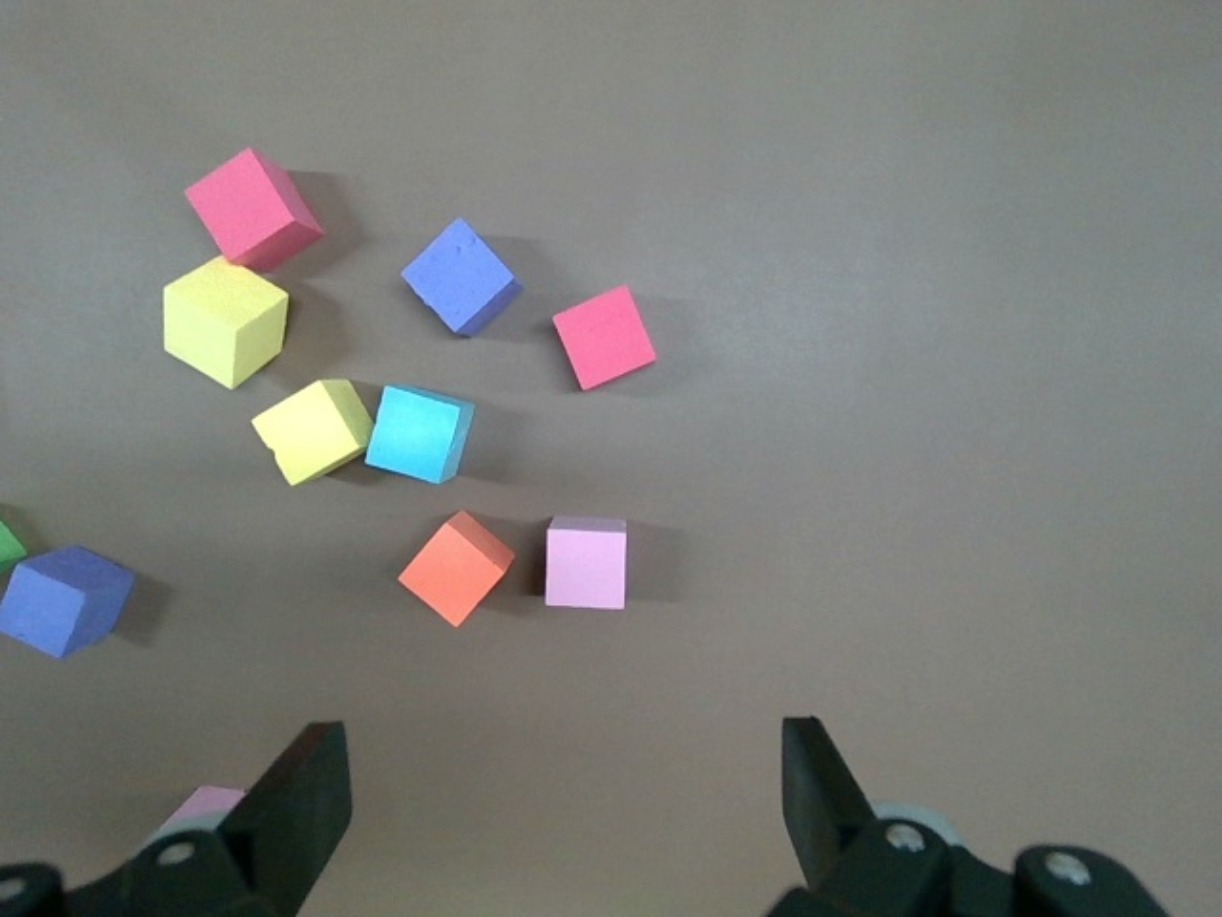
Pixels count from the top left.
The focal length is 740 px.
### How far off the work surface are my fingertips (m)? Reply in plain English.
The drop is 0.449 metres.

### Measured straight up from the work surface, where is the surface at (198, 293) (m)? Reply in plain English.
Its height is 0.075 metres.

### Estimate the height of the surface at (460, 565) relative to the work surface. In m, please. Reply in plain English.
It's 0.062 metres up.

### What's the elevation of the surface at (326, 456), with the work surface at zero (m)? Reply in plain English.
It's 0.058 metres up.

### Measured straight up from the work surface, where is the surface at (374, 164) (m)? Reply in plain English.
Its height is 0.000 metres.

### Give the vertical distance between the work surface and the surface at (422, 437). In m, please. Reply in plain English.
It's 0.059 metres up.

